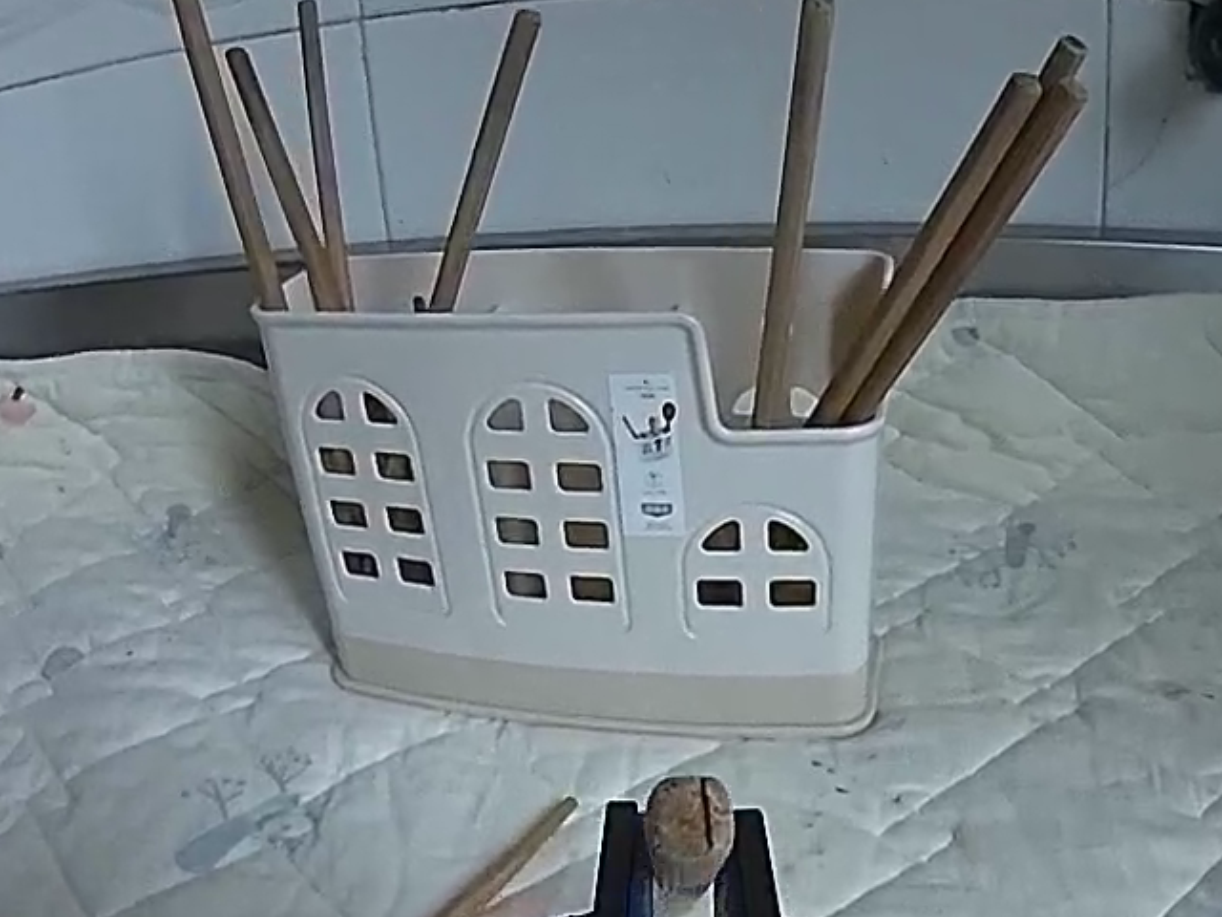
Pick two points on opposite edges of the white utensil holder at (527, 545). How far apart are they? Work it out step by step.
True size ≈ 15.7 cm
Opposite edges: (569, 249), (569, 723)
Size in pixels = 723 - 249 = 474 px
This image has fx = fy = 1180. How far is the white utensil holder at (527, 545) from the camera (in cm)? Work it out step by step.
Depth = focal length * true size / size in pixels = 1180 * 15.7 / 474 = 39.1 cm
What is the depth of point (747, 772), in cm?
36.0
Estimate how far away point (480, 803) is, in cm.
35.4
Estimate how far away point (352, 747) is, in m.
0.382
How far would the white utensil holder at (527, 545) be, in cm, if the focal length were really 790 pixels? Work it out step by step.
Depth = focal length * true size / size in pixels = 790 * 15.7 / 474 = 26.2 cm
